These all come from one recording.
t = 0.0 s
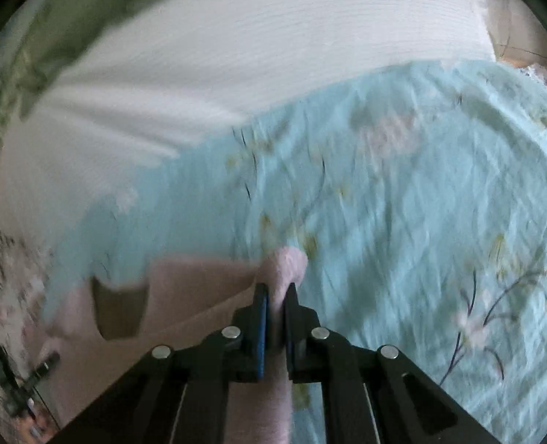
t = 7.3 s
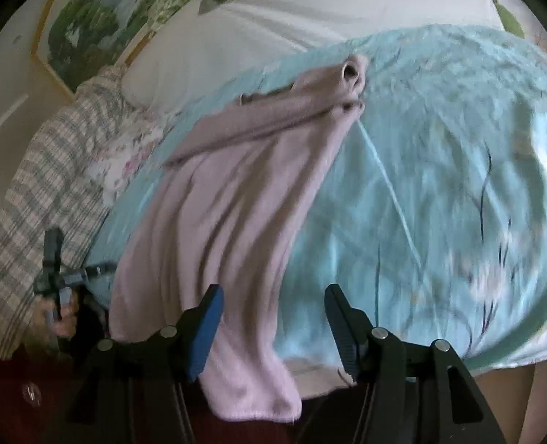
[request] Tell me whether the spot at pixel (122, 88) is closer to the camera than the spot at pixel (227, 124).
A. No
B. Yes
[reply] A. No
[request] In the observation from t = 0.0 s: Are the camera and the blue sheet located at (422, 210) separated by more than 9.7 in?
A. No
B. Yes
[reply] A. No
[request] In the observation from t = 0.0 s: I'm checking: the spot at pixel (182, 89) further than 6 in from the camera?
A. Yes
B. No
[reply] A. Yes
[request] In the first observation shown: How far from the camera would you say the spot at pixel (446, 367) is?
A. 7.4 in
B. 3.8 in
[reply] B. 3.8 in
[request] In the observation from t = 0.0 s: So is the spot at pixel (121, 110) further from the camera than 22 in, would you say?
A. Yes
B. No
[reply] B. No
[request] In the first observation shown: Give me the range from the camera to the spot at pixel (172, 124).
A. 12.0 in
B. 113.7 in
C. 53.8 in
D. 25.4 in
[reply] A. 12.0 in
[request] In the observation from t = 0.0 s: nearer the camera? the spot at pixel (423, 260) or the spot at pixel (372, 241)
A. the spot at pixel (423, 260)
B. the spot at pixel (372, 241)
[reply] A. the spot at pixel (423, 260)
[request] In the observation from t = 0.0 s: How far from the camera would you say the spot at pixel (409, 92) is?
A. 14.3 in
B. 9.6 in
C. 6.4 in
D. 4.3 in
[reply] B. 9.6 in
